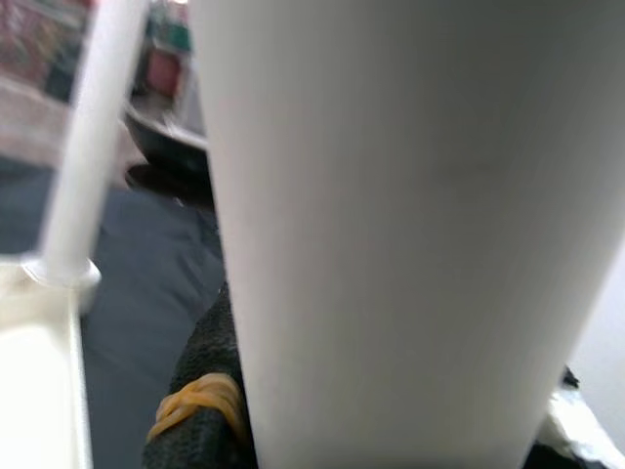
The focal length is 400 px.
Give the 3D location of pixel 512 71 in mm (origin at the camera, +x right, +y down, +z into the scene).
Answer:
(22, -18, 45)

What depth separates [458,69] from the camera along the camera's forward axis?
0.045m

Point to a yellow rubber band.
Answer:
[200,396]

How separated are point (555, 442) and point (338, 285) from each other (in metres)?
0.052

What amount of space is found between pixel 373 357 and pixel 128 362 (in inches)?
12.55

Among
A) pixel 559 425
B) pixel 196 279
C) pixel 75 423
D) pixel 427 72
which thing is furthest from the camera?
pixel 196 279

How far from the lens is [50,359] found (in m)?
0.271

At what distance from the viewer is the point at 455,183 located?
0.048 metres

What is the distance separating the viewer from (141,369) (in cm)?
31.8

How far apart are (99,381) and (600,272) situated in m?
0.327

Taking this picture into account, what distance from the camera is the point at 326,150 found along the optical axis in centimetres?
4.9

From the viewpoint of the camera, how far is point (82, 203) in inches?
12.01

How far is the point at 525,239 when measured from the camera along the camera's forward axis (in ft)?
0.165

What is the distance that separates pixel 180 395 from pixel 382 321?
0.037 m

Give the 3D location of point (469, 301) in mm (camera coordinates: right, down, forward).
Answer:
(20, 9, 52)

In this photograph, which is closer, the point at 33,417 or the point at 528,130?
the point at 528,130

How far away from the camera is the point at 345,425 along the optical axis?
0.063 m

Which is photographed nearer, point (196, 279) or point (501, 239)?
point (501, 239)
